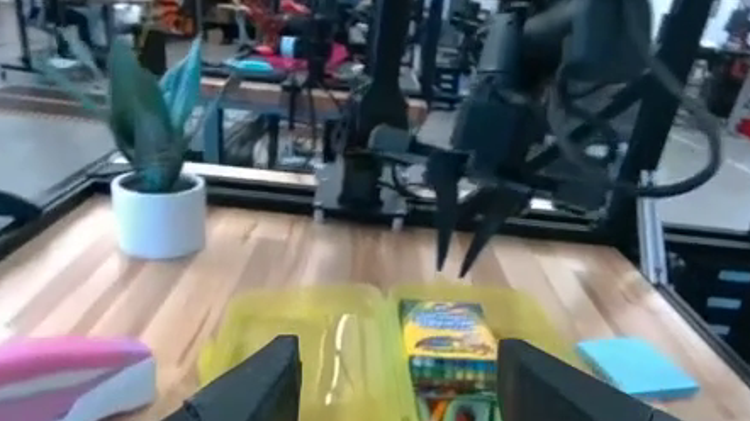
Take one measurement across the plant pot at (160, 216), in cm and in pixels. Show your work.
Actual size ~ 9.5 cm
Opposite edges: (114, 215), (206, 215)
Apparent size = 206 - 114 = 92 px
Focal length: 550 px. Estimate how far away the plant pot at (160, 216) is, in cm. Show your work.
Depth = focal length * actual size / apparent size = 550 * 9.5 / 92 = 56.8 cm
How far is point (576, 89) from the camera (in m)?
0.36
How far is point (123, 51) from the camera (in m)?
0.46
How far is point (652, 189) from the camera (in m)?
0.41
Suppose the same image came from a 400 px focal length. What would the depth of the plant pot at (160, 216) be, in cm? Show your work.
Depth = focal length * actual size / apparent size = 400 * 9.5 / 92 = 41.3 cm
